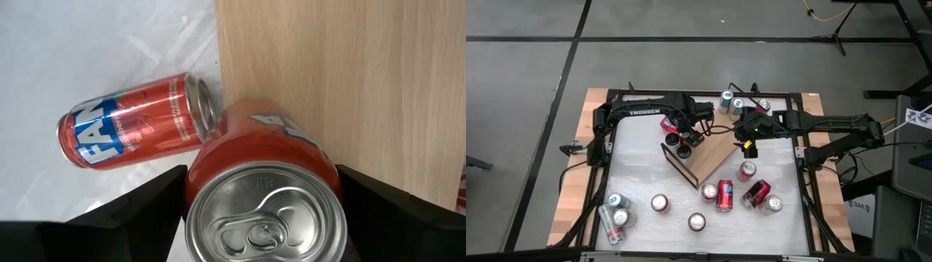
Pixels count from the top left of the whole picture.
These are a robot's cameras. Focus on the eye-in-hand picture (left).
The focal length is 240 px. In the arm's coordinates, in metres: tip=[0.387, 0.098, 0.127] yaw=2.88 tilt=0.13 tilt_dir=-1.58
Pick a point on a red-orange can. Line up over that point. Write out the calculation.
Red-orange can: pixel (265, 167)
Where the gripper would land: (256, 174)
Error right in the picture ≈ 0.001 m
Error up in the picture ≈ 0.014 m
Picture right, in the arm's axes = (cos(yaw), sin(yaw)) = (cos(2.88), sin(2.88)) = (-0.966, 0.259)
Picture up, in the arm's axes = (-sin(yaw), cos(yaw)) = (-0.259, -0.966)
Move = error right × picture right + error up × picture up = 0.001 × (-0.966, 0.259) + 0.014 × (-0.259, -0.966) = (-0.005, -0.013) m
Target = tip + move = (0.387, 0.098) + (-0.005, -0.013) = (0.382, 0.085) m
Length of the move = √((-0.005)² + (-0.013)²) = 0.014 m
Lined up before moving (within 0.02 m)? 0.014 < 0.02, so yes
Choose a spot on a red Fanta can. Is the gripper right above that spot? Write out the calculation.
Red Fanta can: pixel (135, 131)
Where the gripper would land: (256, 174)
Error right in the picture ≈ -0.088 m
Error up in the picture ≈ 0.005 m
Picture right, in the arm's axes = (cos(yaw), sin(yaw)) = (cos(2.88), sin(2.88)) = (-0.966, 0.259)
Picture up, in the arm's axes = (-sin(yaw), cos(yaw)) = (-0.259, -0.966)
Move = error right × picture right + error up × picture up = -0.088 × (-0.966, 0.259) + 0.005 × (-0.259, -0.966) = (0.084, -0.028) m
Target = tip + move = (0.387, 0.098) + (0.084, -0.028) = (0.471, 0.070) m
Length of the move = √(0.084² + (-0.028)²) = 0.089 m
Lined up (within 0.02 m)? 0.089 ≥ 0.02, so no
